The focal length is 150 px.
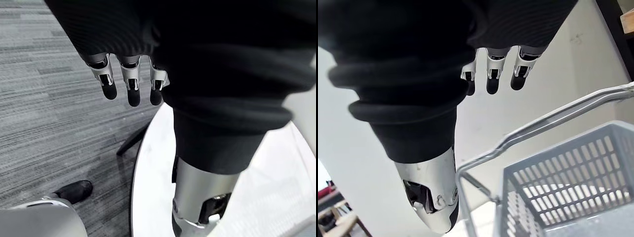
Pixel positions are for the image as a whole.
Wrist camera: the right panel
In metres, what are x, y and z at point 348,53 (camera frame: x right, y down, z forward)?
(-0.057, -0.033, 0.068)

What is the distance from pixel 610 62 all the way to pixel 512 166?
686 mm

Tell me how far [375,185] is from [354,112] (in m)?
0.658

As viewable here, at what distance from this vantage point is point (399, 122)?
0.198 feet

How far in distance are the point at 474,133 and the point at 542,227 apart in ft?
1.272

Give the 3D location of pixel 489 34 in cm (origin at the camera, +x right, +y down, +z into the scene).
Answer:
(0.7, -3.6, 6.0)

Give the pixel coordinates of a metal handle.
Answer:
(555, 116)

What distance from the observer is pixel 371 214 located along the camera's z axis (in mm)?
593

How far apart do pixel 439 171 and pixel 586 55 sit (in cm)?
78.5

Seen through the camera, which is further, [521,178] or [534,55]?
[521,178]

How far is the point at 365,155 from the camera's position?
0.597 meters

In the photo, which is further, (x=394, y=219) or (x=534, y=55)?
(x=394, y=219)

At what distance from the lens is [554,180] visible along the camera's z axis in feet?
1.061

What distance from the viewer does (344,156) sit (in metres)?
0.589

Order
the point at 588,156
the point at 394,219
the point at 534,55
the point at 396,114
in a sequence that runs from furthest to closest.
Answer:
the point at 394,219 → the point at 588,156 → the point at 534,55 → the point at 396,114

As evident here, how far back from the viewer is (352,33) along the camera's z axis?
2.41 inches

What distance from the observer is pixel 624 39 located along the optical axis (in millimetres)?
571

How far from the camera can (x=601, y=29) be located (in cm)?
61.4
